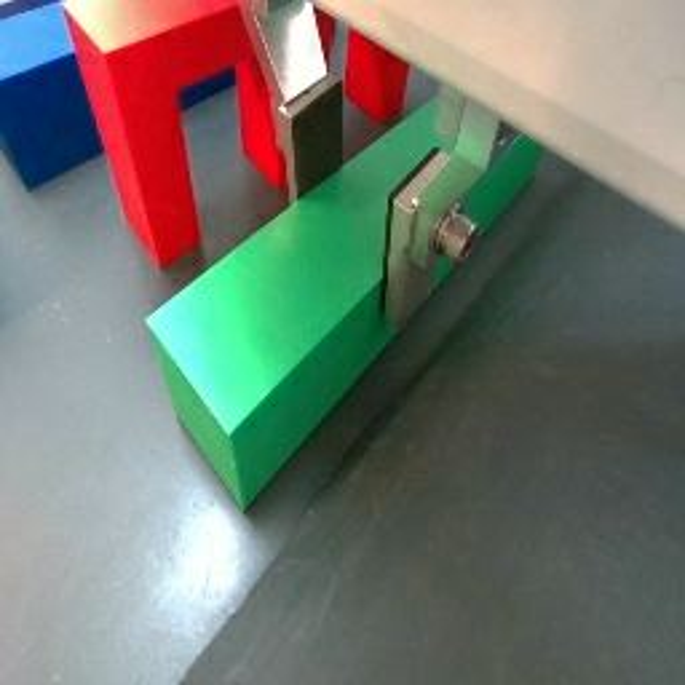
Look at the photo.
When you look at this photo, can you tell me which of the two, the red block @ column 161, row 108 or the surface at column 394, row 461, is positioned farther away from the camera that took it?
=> Looks like the red block @ column 161, row 108.
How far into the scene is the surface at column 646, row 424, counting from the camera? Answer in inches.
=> About 3.4 in from the camera.
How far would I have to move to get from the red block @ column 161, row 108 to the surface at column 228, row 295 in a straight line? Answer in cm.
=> Straight line: 5.5 cm.
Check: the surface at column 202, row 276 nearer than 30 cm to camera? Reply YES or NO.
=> YES
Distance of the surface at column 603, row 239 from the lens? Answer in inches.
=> 5.9 in or so.
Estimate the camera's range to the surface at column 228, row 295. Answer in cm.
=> About 13.0 cm.
